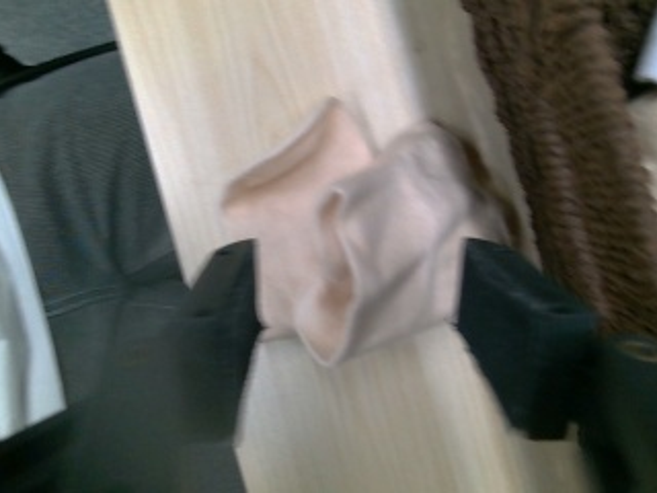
farthest of the point at [107, 327] and the point at [501, 132] = point at [107, 327]
Distance (the point at [366, 461], the point at [206, 70]) (centimeters) = 22.0
Distance (the point at [113, 89], the point at [471, 169]) (centimeters) = 27.4
the point at [473, 165] z distance from camera (centimeters) = 21.2
the point at [113, 89] observed depth (centimeters) = 33.5
the point at [366, 461] depth value (centimeters) = 22.8
